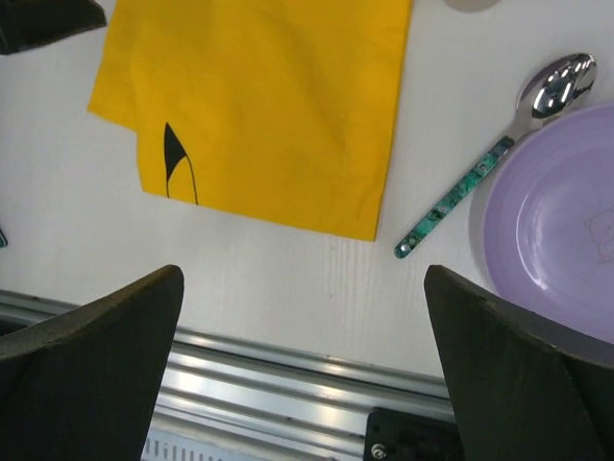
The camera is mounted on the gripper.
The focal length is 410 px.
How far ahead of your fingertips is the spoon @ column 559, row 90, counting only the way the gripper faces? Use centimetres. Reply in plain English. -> Only counting the approach direction, the spoon @ column 559, row 90 is forward of the fingertip plane by 18.8 cm.
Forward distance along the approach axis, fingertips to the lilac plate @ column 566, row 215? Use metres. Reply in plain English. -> In the gripper's forward direction, the gap from the tips to the lilac plate @ column 566, row 215 measures 0.129 m.
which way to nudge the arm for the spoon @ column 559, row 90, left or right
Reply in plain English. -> Relative to the end effector, the spoon @ column 559, row 90 falls on the right.
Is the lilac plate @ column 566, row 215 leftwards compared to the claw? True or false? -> false
